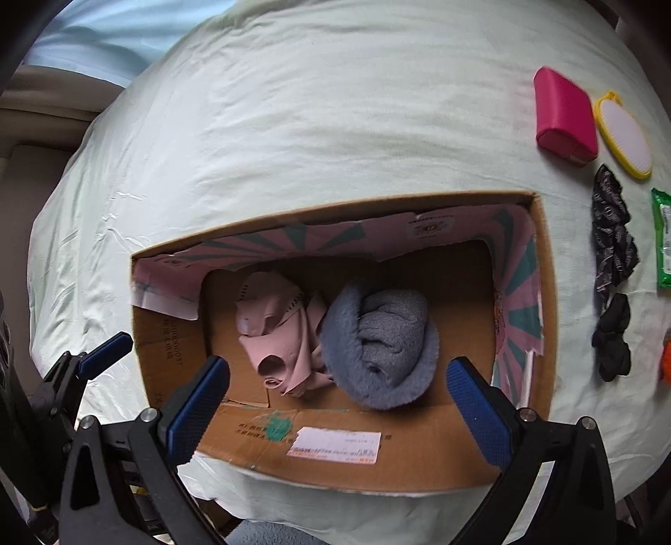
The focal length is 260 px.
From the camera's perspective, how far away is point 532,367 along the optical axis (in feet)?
0.35

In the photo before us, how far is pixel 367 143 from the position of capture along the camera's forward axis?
0.21 metres

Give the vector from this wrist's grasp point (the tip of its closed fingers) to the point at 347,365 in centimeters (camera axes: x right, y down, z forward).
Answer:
(0.6, 1.4, 2.9)

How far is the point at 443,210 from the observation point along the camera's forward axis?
12.0cm

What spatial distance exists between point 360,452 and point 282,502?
22.0 cm

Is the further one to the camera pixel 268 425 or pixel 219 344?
pixel 219 344

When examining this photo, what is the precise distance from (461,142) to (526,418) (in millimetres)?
220

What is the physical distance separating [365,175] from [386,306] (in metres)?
0.12

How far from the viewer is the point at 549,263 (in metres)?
0.09

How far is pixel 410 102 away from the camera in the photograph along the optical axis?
19.8 cm

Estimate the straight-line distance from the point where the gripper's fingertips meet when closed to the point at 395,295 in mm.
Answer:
67

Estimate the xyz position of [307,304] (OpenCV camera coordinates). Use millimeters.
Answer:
(-25, 17, 224)

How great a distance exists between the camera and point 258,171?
0.824 feet

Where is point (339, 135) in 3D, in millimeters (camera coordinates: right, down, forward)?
(3, -147, 222)

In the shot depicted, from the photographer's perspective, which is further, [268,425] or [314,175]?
[314,175]

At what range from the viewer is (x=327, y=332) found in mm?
179

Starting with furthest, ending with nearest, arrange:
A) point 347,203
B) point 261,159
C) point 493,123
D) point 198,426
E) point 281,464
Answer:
point 261,159, point 493,123, point 281,464, point 347,203, point 198,426

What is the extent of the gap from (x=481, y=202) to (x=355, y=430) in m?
0.18

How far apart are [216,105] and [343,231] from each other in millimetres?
316

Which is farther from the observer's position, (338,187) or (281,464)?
(338,187)

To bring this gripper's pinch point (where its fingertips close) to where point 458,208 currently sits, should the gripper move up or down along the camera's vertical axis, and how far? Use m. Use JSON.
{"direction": "up", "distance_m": 0.076}

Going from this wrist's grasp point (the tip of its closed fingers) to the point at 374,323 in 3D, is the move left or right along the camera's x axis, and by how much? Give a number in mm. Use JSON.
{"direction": "right", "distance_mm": 23}

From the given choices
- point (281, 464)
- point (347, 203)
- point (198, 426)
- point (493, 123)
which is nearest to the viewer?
point (198, 426)

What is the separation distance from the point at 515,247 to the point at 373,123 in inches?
6.79

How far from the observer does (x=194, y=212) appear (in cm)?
28.3

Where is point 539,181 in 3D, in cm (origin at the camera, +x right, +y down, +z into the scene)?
(18.3, -9.4, 16.4)

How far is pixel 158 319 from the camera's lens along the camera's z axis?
20.8 cm
